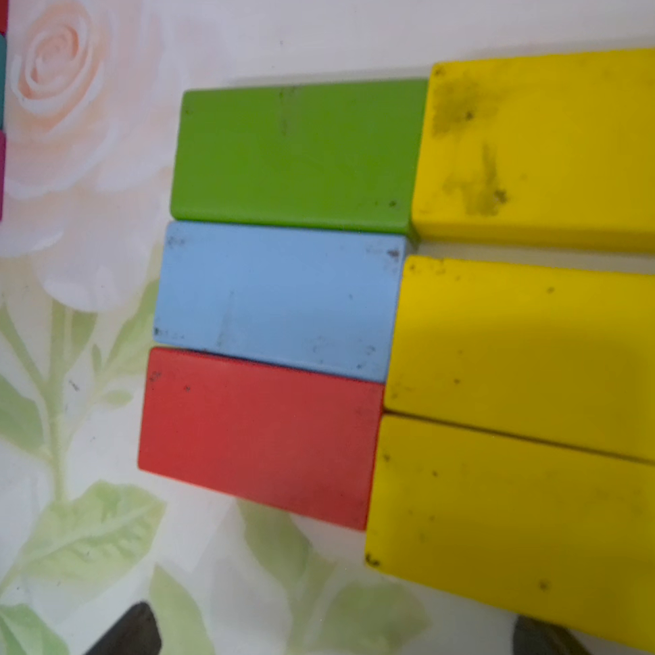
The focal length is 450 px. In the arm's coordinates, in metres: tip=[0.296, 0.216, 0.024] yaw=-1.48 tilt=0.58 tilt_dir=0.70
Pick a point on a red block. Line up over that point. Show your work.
Red block: pixel (261, 432)
Spot straight below the gripper: (362, 583)
Gap right in the picture ≈ -0.020 m
Gap up in the picture ≈ 0.035 m
Picture right, in the arm's axes = (cos(yaw), sin(yaw)) = (cos(-1.48), sin(-1.48)) = (0.091, -0.996)
Picture up, in the arm's axes = (-sin(yaw), cos(yaw)) = (0.996, 0.091)
Move = gap right × picture right + gap up × picture up = -0.020 × (0.091, -0.996) + 0.035 × (0.996, 0.091) = (0.033, 0.023) m
Target = tip + move = (0.296, 0.216) + (0.033, 0.023) = (0.329, 0.239) m
Distance to move = √(0.033² + 0.023²) = 0.040 m
Lined up to begin with (within 0.02 m)? 0.040 ≥ 0.02, so no
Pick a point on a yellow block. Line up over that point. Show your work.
Yellow block: pixel (609, 151)
Spot straight below the gripper: (362, 583)
Gap right in the picture ≈ 0.051 m
Gap up in the picture ≈ 0.086 m
Picture right, in the arm's axes = (cos(yaw), sin(yaw)) = (cos(-1.48), sin(-1.48)) = (0.091, -0.996)
Picture up, in the arm's axes = (-sin(yaw), cos(yaw)) = (0.996, 0.091)
Move = gap right × picture right + gap up × picture up = 0.051 × (0.091, -0.996) + 0.086 × (0.996, 0.091) = (0.090, -0.043) m
Target = tip + move = (0.296, 0.216) + (0.090, -0.043) = (0.386, 0.173) m
Distance to move = √(0.090² + (-0.043)²) = 0.100 m
Lined up to begin with (within 0.02 m)? 0.100 ≥ 0.02, so no
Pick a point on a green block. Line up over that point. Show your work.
Green block: pixel (298, 153)
Spot straight below the gripper: (362, 583)
Gap right in the picture ≈ -0.010 m
Gap up in the picture ≈ 0.094 m
Picture right, in the arm's axes = (cos(yaw), sin(yaw)) = (cos(-1.48), sin(-1.48)) = (0.091, -0.996)
Picture up, in the arm's axes = (-sin(yaw), cos(yaw)) = (0.996, 0.091)
Move = gap right × picture right + gap up × picture up = -0.010 × (0.091, -0.996) + 0.094 × (0.996, 0.091) = (0.093, 0.019) m
Target = tip + move = (0.296, 0.216) + (0.093, 0.019) = (0.389, 0.235) m
Distance to move = √(0.093² + 0.019²) = 0.095 m
Lined up to begin with (within 0.02 m)? 0.095 ≥ 0.02, so no
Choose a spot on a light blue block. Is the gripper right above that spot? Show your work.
Light blue block: pixel (288, 297)
Spot straight below the gripper: (362, 583)
Gap right in the picture ≈ -0.013 m
Gap up in the picture ≈ 0.063 m
Picture right, in the arm's axes = (cos(yaw), sin(yaw)) = (cos(-1.48), sin(-1.48)) = (0.091, -0.996)
Picture up, in the arm's axes = (-sin(yaw), cos(yaw)) = (0.996, 0.091)
Move = gap right × picture right + gap up × picture up = -0.013 × (0.091, -0.996) + 0.063 × (0.996, 0.091) = (0.062, 0.019) m
Target = tip + move = (0.296, 0.216) + (0.062, 0.019) = (0.358, 0.235) m
Distance to move = √(0.062² + 0.019²) = 0.065 m
Lined up (within 0.02 m)? 0.065 ≥ 0.02, so no
